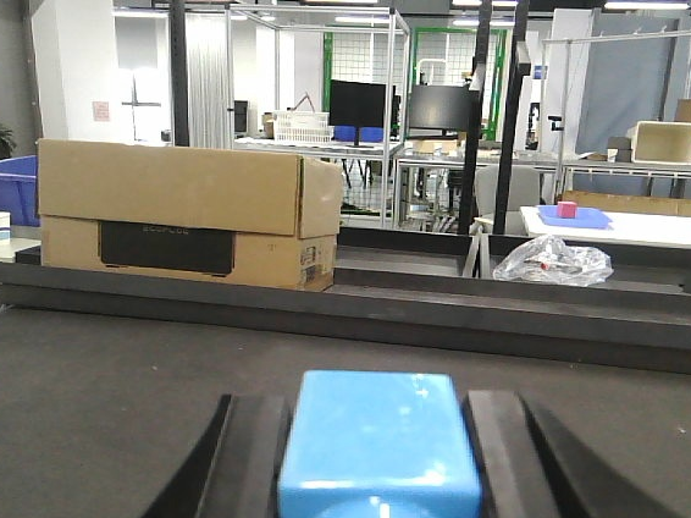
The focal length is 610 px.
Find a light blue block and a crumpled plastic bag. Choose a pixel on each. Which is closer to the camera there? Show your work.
Light blue block: at (380, 428), depth ≈ 9.9 cm
Crumpled plastic bag: at (551, 259), depth ≈ 156.7 cm
Compare the depths: 9.9 < 156.7
Answer: light blue block
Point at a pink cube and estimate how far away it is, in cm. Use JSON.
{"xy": [568, 208], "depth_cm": 215.3}
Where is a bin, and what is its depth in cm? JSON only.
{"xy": [7, 183], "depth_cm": 165.3}
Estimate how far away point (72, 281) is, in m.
1.020
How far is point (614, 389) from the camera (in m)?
0.827
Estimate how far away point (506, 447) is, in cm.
9.5
